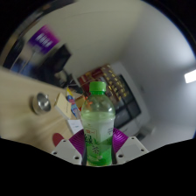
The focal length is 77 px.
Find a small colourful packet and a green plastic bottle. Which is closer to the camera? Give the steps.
Small colourful packet: at (73, 103), depth ≈ 72.6 cm
Green plastic bottle: at (98, 122), depth ≈ 9.5 cm
Comparison: 9.5 < 72.6
Closer: green plastic bottle
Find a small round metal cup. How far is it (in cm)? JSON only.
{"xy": [41, 102], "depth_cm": 24.1}
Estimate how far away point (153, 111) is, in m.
2.95
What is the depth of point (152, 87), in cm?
233.1
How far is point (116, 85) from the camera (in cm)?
339.2
